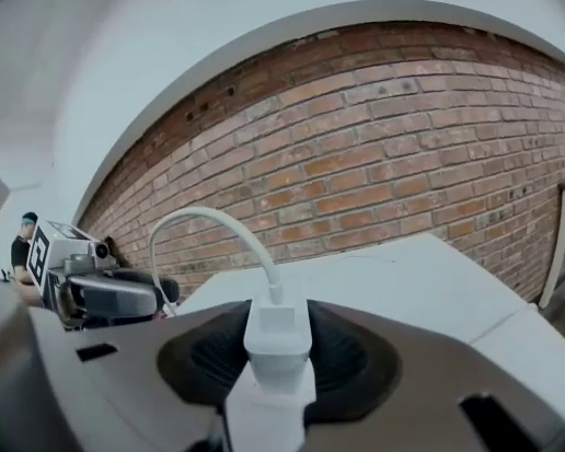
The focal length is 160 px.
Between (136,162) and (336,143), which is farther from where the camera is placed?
(136,162)

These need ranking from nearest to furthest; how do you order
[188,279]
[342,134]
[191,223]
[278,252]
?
[342,134] < [278,252] < [191,223] < [188,279]

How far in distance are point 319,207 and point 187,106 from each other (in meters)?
0.639

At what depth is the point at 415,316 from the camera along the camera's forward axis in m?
0.212

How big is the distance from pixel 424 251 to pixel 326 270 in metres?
0.271

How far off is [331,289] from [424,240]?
0.323 m

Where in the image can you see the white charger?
[279,337]

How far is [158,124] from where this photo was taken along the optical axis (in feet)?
1.845

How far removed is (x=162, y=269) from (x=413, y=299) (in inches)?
42.36

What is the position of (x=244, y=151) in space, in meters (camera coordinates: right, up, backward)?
(-0.125, 0.247, -0.510)

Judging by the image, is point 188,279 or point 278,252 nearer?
point 278,252

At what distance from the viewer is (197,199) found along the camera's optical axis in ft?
1.996

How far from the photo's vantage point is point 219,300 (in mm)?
465

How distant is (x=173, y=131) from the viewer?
0.555 metres

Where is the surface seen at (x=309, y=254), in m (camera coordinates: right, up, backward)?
(0.091, -0.097, -0.552)

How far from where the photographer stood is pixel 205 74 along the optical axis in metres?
0.388

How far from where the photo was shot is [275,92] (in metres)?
0.432

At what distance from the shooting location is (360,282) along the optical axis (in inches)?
13.85
